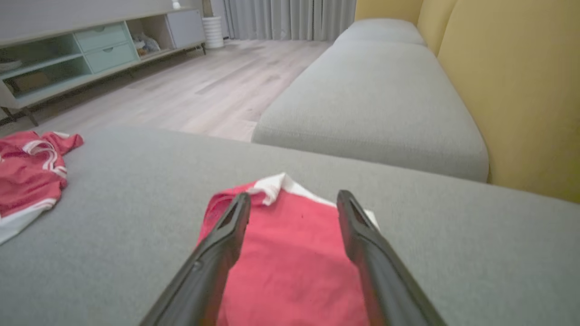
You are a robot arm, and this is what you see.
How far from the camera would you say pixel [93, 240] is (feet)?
0.9
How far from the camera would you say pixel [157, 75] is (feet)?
7.2
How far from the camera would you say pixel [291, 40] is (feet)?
10.8
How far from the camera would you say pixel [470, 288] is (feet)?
0.7
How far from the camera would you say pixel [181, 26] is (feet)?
7.6
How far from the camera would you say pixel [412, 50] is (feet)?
3.4
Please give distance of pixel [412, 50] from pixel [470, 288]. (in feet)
3.8
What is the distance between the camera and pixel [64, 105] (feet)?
5.6
